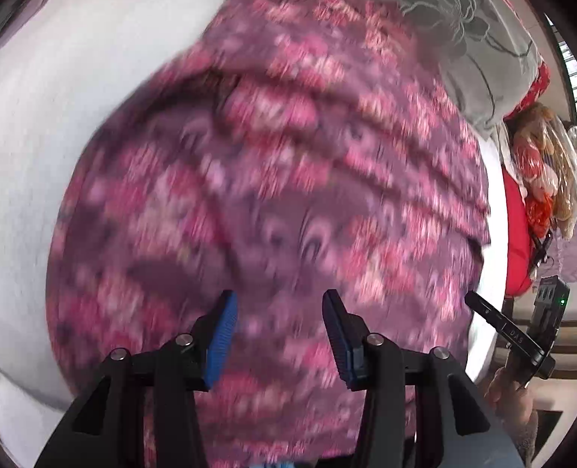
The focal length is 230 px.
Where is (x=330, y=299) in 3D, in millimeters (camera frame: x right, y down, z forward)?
(20, 31, 105)

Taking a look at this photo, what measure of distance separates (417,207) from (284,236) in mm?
147

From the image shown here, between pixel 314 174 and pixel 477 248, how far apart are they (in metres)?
0.287

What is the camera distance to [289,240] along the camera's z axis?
6.61 inches

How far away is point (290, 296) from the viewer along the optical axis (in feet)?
0.547

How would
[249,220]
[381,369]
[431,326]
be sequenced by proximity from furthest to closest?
1. [431,326]
2. [249,220]
3. [381,369]

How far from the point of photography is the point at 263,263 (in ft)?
0.531

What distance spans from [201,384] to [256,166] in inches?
5.49

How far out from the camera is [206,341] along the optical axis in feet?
0.244

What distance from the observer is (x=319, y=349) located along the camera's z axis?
169 millimetres

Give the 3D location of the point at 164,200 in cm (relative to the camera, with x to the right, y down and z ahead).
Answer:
(-8.9, -2.5, 15.0)

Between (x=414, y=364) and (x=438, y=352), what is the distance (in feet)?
0.034

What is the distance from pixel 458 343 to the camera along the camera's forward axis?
0.800 feet

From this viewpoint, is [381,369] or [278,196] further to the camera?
[278,196]

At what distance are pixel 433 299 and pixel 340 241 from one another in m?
0.144

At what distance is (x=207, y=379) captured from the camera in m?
0.062

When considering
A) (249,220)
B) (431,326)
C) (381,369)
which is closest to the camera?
(381,369)

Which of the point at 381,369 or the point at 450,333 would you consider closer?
the point at 381,369

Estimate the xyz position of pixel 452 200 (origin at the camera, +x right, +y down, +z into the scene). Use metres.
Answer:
(0.205, -0.043, 0.235)

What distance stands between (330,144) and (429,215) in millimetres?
139

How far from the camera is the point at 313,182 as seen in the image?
6.88 inches

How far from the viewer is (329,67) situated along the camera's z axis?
6.40 inches
